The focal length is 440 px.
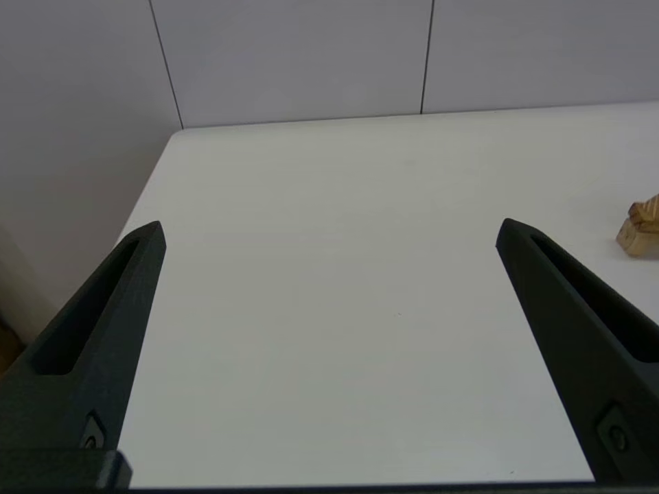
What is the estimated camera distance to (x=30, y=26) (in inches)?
24.67

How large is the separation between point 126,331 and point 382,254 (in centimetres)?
40.1

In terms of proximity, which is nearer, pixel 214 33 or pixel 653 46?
pixel 214 33

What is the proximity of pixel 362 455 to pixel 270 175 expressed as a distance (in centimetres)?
39.5

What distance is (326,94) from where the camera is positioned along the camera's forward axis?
27.85 inches

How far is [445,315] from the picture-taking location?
1.354 ft

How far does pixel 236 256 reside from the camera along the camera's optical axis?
48.3cm

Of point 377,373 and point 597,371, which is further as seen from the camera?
point 377,373

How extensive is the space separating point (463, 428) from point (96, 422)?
1.019 ft

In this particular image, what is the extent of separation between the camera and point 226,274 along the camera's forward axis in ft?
1.510

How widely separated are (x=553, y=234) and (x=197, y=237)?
15.70 inches

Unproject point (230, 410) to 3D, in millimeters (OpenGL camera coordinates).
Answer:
(-79, -129, -343)

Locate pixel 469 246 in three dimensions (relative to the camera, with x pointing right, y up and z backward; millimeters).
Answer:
(151, 0, -486)

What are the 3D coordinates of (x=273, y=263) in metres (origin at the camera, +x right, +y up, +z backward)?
(-0.060, -0.017, -0.472)

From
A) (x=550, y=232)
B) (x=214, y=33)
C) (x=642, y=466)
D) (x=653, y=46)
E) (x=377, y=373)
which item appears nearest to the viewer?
(x=642, y=466)

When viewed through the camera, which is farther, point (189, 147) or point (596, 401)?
point (189, 147)

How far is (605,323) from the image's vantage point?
0.291 ft

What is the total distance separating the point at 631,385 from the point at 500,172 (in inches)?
22.14

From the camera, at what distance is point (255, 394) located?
354 millimetres

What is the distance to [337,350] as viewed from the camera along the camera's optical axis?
1.266 feet

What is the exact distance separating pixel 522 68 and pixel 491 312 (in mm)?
462

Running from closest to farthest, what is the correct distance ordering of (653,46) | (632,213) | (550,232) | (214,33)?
1. (632,213)
2. (550,232)
3. (214,33)
4. (653,46)

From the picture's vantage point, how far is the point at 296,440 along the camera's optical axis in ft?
1.065
